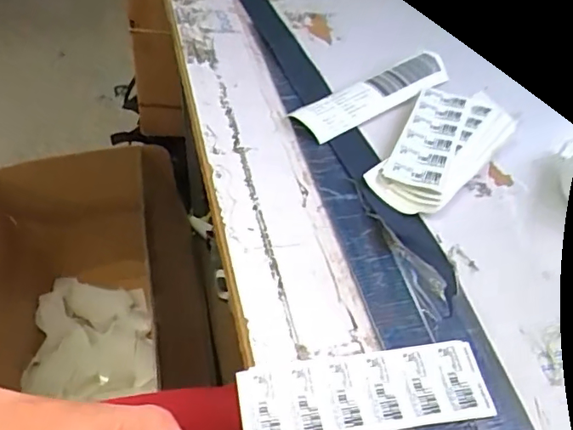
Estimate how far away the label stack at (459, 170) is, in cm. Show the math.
Edges: (385, 203), (509, 114)
Real size ≈ 14.7 cm
Size in pixels = √((509 − 385)² + (203 − 114)²) = 153 px
Focal length ≈ 530 px
Distance = focal length × real size ÷ size in pixels = 530 × 14.7 ÷ 153 = 50.9 cm
